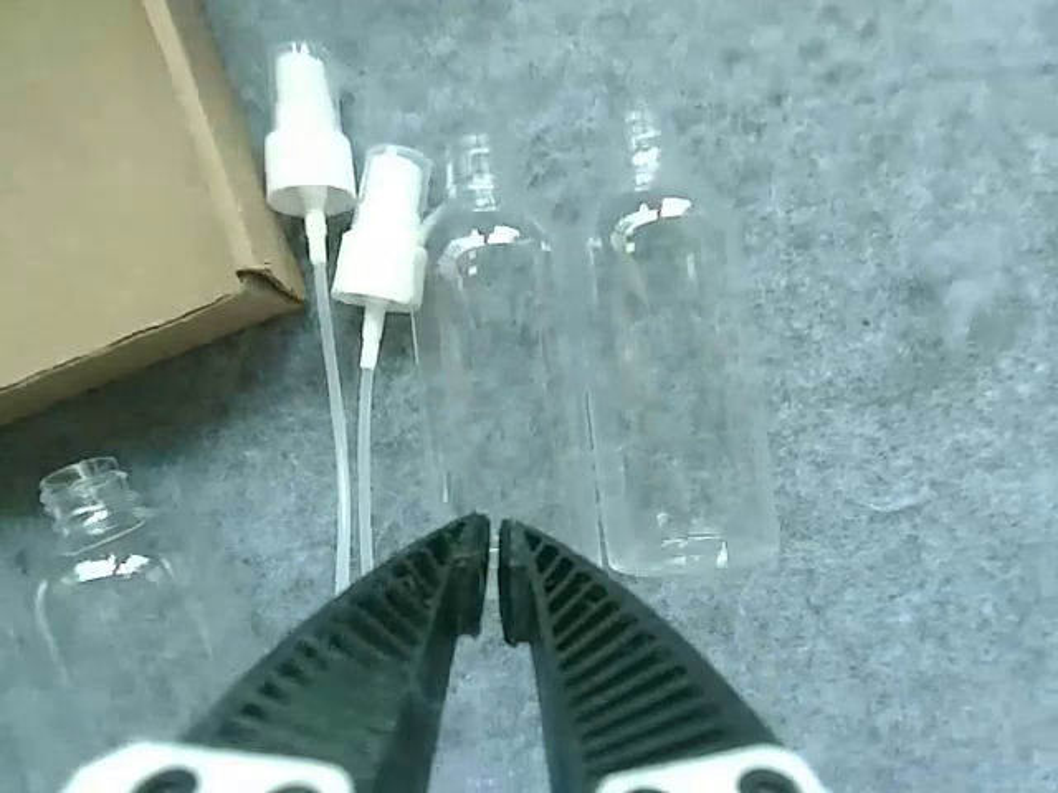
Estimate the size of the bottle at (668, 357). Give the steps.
Physical span ≈ 13.0 cm
Endpoints: (636, 104), (695, 570)
Span in the image = √((695 − 636)² + (570 − 104)²) = 470 px
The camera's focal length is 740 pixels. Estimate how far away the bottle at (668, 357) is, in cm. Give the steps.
Depth = focal length × physical span / span in the image = 740 × 13.0 / 470 = 20.5 cm
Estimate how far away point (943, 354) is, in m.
0.204
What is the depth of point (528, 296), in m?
0.206
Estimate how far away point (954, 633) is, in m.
0.203
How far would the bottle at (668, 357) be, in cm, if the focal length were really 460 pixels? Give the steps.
Depth = focal length × physical span / span in the image = 460 × 13.0 / 470 = 12.7 cm
